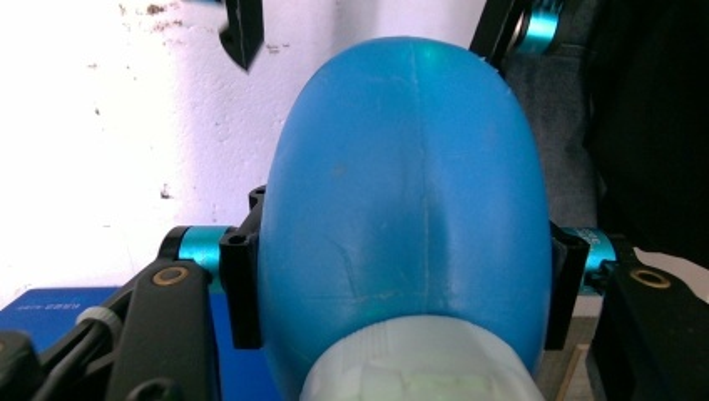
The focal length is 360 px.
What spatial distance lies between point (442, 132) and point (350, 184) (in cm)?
2.0

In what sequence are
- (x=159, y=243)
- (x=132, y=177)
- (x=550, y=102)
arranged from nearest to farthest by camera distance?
1. (x=132, y=177)
2. (x=159, y=243)
3. (x=550, y=102)

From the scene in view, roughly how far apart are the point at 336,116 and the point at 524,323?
0.053 metres

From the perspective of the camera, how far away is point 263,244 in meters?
0.073

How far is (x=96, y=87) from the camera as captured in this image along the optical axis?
258 mm

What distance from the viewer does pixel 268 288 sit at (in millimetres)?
70

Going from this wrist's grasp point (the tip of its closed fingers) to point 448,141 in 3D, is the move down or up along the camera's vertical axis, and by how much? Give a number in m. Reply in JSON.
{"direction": "up", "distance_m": 0.019}

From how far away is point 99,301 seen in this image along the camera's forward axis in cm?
29.7

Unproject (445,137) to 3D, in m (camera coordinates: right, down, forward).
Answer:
(0.017, -0.012, 0.068)

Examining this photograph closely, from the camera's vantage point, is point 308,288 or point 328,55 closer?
point 308,288

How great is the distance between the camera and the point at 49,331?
26.5 cm

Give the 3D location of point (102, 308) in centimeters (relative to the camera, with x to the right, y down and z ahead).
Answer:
(-4.9, 2.1, 7.1)

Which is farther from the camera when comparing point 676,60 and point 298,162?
point 676,60

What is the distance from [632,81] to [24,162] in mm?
481

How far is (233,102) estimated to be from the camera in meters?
0.269

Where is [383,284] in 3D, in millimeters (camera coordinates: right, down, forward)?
(5, 14, 62)

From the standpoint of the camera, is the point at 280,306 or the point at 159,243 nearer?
the point at 280,306

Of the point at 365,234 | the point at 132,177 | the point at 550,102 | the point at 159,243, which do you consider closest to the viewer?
the point at 365,234

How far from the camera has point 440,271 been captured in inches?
2.46

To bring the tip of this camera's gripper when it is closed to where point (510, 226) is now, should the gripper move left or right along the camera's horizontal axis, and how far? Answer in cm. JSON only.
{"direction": "right", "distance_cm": 1.9}

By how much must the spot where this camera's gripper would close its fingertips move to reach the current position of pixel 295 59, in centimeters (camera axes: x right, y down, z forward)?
(-5.3, -10.9, 14.8)

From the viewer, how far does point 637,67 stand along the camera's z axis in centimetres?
28.8

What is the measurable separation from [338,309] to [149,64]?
0.870ft

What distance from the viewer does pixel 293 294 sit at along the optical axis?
66mm

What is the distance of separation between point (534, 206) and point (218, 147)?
256mm

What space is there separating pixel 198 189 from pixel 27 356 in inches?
9.84

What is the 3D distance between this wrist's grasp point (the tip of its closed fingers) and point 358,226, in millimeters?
50
